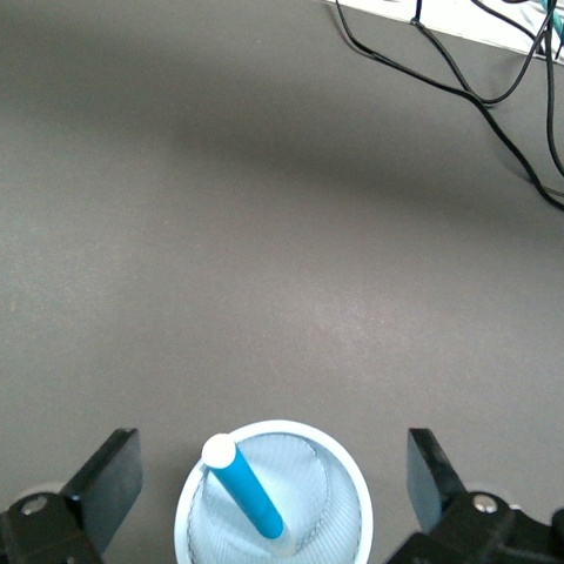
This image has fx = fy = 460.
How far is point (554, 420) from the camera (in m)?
0.333
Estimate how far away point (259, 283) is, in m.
0.336
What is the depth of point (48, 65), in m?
0.369
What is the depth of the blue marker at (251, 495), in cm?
20.8
